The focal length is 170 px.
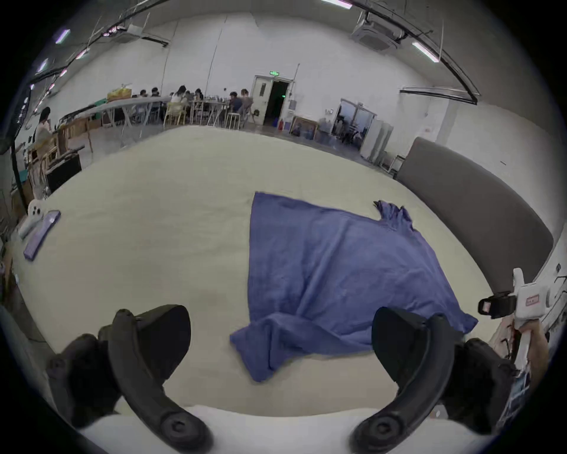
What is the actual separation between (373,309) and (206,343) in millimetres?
250

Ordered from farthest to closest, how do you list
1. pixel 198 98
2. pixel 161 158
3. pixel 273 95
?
1. pixel 273 95
2. pixel 198 98
3. pixel 161 158

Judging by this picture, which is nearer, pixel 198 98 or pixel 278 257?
pixel 278 257

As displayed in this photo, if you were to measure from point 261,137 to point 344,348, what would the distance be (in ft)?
4.12

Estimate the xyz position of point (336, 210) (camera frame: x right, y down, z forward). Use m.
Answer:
(0.146, -0.049, 0.446)

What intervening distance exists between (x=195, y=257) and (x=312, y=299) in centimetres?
18.7

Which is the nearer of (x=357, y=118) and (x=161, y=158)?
(x=161, y=158)

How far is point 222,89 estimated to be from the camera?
5.00 meters

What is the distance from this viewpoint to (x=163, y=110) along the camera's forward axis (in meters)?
3.43

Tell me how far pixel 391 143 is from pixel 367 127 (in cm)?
138.5

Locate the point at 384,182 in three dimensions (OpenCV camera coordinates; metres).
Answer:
(0.751, -0.338, 1.070)

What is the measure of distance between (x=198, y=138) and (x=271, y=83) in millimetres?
6780

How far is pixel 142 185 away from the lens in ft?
1.08

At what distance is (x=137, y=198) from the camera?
0.29m

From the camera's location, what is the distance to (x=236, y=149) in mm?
703

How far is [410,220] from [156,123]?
6.47 meters

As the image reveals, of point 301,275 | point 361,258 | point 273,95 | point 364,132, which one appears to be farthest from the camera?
point 364,132

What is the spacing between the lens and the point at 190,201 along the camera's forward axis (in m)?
0.33

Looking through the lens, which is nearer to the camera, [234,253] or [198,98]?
[234,253]

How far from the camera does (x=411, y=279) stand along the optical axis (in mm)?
291

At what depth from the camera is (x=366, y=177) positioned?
96.2cm

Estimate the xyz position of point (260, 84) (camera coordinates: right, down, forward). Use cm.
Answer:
(-92.4, -570.6, 506.1)

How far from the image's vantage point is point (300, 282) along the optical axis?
25.0 centimetres
